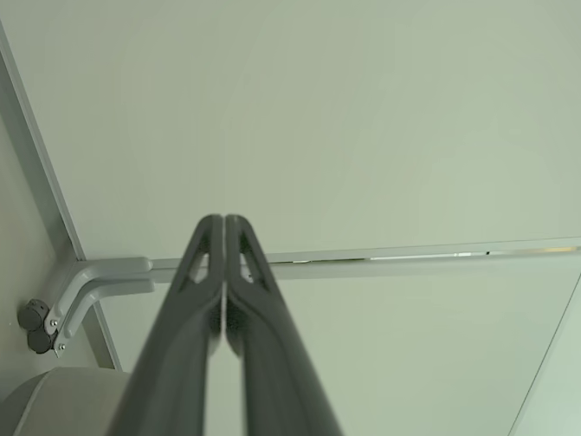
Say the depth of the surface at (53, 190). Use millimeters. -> About 816 mm
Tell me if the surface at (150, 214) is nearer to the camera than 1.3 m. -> Yes
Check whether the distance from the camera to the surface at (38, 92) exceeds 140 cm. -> No
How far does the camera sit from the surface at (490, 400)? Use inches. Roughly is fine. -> About 52 in
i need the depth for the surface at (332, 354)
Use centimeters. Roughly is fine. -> About 116 cm
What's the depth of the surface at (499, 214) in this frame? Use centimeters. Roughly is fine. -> About 95 cm
